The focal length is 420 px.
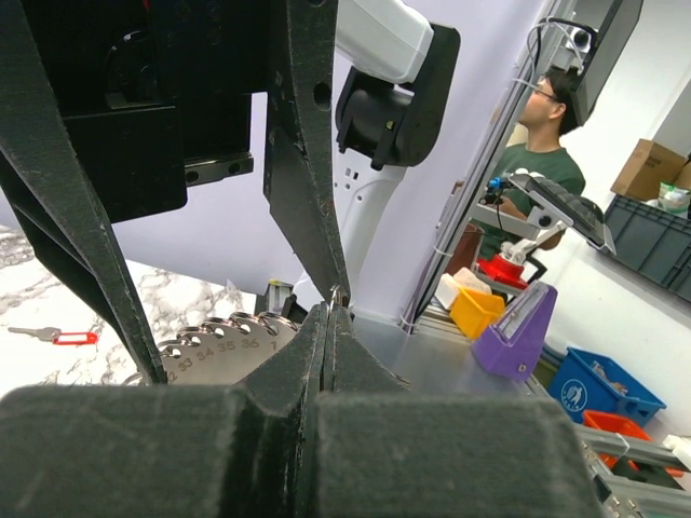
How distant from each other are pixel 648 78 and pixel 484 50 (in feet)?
7.84

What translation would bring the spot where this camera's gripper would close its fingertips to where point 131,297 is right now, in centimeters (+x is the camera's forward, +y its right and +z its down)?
(-2.5, -5.8, -0.9)

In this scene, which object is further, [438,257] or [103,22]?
[438,257]

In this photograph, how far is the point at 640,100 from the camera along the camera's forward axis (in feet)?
8.01

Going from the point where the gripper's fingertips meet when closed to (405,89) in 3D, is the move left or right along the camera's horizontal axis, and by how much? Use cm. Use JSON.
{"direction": "right", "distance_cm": 5.9}

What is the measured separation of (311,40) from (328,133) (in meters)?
0.03

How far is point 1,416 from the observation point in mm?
32

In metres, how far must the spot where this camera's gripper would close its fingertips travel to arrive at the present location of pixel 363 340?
0.65

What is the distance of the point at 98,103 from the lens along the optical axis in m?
0.13

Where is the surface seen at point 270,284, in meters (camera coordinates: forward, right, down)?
(0.849, -0.156, 0.041)

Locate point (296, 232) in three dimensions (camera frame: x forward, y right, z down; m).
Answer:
(0.176, -0.022, -0.013)

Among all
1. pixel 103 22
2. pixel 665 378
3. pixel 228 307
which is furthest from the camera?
pixel 665 378

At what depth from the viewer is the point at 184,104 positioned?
150mm

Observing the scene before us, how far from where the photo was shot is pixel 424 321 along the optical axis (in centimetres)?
96.2

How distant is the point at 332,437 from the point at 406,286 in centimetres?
86.2

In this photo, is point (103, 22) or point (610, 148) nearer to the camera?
point (103, 22)

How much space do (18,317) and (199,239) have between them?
1.054ft

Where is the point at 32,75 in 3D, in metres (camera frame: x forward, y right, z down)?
(0.101, -0.076, -0.046)

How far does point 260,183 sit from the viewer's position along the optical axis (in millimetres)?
767

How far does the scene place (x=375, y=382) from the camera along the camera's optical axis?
3.23 inches

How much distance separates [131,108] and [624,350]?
2662 millimetres

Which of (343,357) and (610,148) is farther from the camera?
(610,148)

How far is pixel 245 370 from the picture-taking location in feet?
0.54

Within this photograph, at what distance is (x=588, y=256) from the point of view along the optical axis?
8.471ft

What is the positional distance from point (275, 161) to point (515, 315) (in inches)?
30.90

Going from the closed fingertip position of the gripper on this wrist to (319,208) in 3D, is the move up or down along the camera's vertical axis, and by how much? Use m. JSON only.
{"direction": "up", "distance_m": 0.039}

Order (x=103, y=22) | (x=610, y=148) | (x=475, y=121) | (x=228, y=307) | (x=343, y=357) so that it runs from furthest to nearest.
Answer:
(x=610, y=148), (x=475, y=121), (x=228, y=307), (x=103, y=22), (x=343, y=357)
